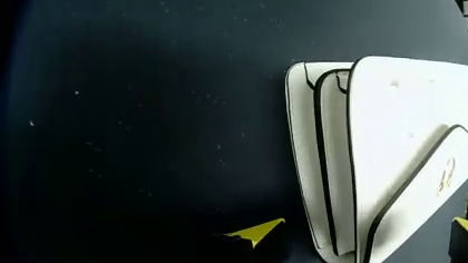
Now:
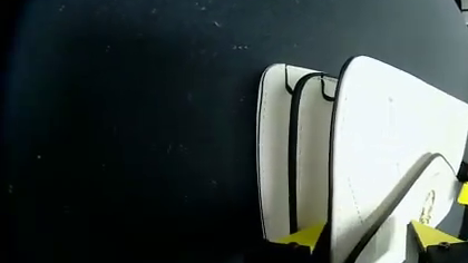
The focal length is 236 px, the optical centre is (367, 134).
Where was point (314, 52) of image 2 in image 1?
[331, 48]
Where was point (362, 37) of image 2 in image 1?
[370, 34]
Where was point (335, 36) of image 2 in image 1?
[347, 31]
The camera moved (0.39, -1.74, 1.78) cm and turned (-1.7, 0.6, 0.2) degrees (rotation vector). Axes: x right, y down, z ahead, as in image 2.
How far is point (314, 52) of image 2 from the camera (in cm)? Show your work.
Same point in image 1: (331, 48)
Lens distortion: too large to triangulate
Estimated depth ≈ 13.2 cm
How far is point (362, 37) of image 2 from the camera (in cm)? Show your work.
Same point in image 1: (370, 34)
Lens distortion: too large to triangulate
Estimated depth ≈ 16.7 cm
